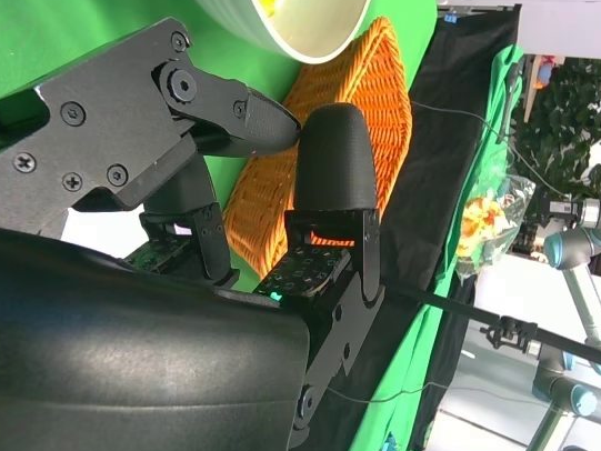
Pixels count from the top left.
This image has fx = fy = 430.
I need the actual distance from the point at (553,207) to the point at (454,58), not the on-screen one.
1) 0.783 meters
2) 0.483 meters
2
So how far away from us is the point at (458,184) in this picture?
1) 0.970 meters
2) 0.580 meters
1
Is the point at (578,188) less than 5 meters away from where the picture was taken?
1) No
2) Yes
2
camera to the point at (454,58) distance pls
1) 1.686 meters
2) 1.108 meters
2
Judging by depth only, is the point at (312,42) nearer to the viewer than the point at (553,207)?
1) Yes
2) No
1
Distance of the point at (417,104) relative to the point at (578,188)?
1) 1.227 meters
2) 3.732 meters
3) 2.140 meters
2
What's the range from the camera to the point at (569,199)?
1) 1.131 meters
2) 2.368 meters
1
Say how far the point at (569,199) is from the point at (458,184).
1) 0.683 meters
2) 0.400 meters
2
